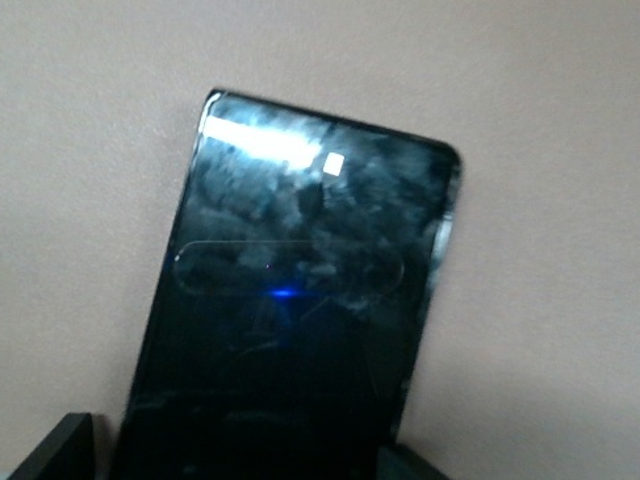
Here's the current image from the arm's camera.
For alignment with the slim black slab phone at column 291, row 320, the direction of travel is right.
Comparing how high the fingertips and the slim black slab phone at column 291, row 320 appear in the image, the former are lower.
